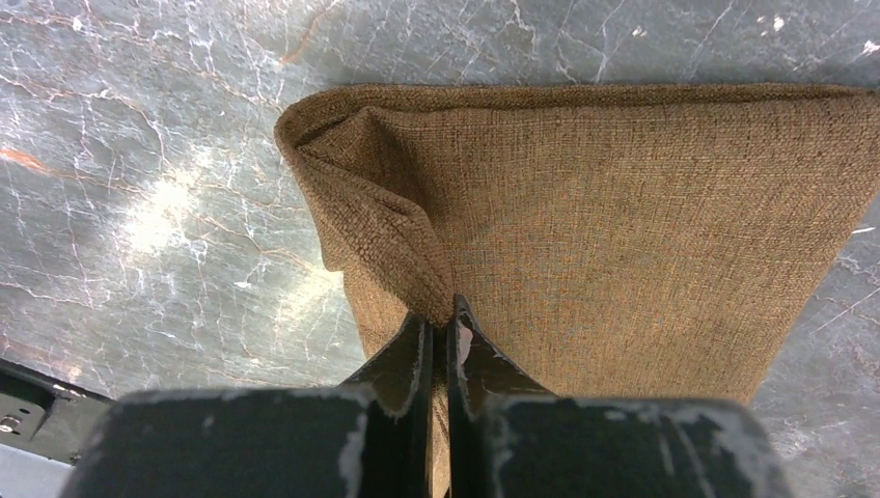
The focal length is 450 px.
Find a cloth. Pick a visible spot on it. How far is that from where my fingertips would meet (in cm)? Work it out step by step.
Where the fingertips would meet: pixel (441, 306), depth ≈ 14.9 cm
Cloth: pixel (631, 215), depth ≈ 15.3 cm
Forward = object depth − fingertip depth = 15.3 − 14.9 = 0.4 cm
Right of the fingertips ≈ 6.5 cm
Down from the fingertips ≈ -3.1 cm
Straight-line distance = √(forward² + right² + down²) = √(0.4² + 6.5² + (-3.1)²) = 7.2 cm
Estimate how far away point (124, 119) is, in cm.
14.7
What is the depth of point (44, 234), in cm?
18.5
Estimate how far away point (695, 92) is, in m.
0.127
